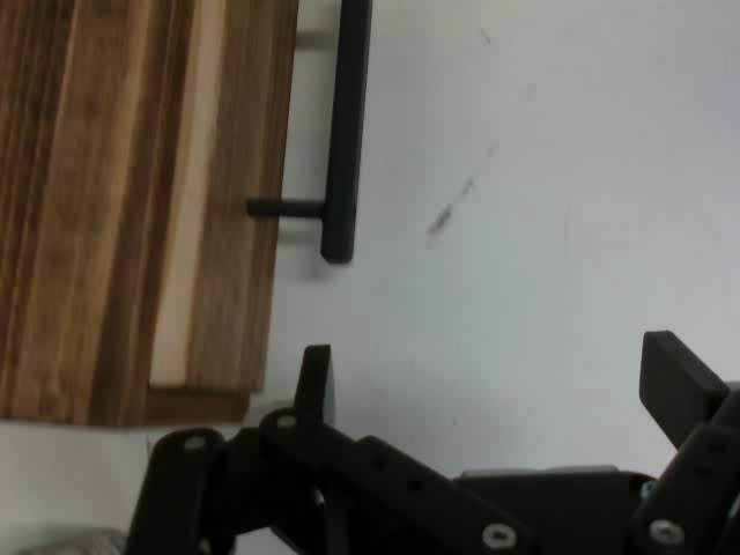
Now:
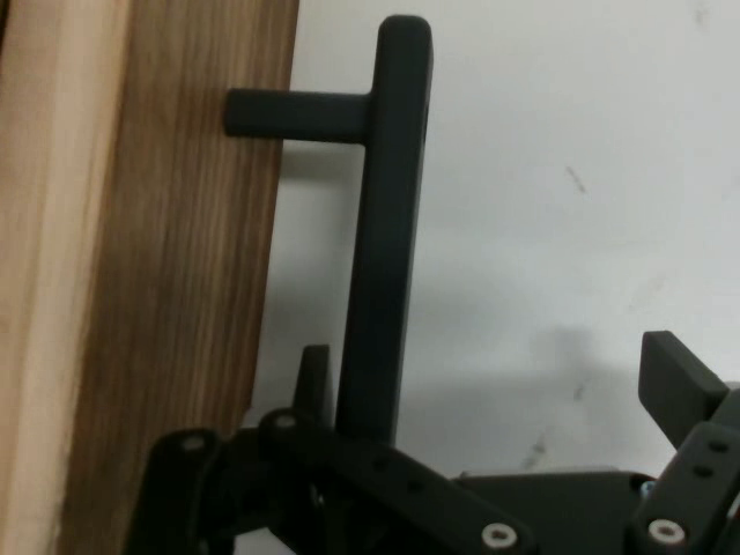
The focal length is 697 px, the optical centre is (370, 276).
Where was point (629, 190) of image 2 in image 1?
[513, 43]
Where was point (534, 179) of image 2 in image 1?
[462, 41]
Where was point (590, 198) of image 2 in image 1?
[493, 49]
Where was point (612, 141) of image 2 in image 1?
[504, 18]
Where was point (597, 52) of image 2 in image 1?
out of view
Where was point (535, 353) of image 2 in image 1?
[465, 133]
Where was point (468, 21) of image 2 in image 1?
out of view
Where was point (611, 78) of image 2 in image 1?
out of view
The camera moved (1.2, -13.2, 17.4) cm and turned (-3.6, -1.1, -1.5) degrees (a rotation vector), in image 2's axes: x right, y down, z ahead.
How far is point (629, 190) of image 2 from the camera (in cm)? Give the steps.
Same point in image 1: (513, 43)
Lens distortion: small
Corrected for the turn = (513, 43) rotated by (3.6, 1.1, 1.5) degrees = (537, -4)
Disparity in y = -4 - 190 = -194 px
Pixels from centre = -4 - 276 = -280 px
Depth = (focal length × move down - pixels from centre × move ahead) / disparity = (697 × (-13.2) - (-280) × 17.4) / (-194) = (-9200.4 - (-4872)) / (-194) = -4328.4 / (-194) = 22.3 cm
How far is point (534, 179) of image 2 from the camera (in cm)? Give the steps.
Same point in image 1: (462, 41)
Lens distortion: small
Corrected for the turn = (462, 41) rotated by (3.6, 1.1, 1.5) degrees = (485, -7)
Disparity in y = -7 - 179 = -186 px
Pixels from centre = -7 - 276 = -283 px
Depth = (focal length × move down - pixels from centre × move ahead) / disparity = (697 × (-13.2) - (-283) × 17.4) / (-186) = (-9200.4 - (-4924.2)) / (-186) = -4276.2 / (-186) = 23.0 cm
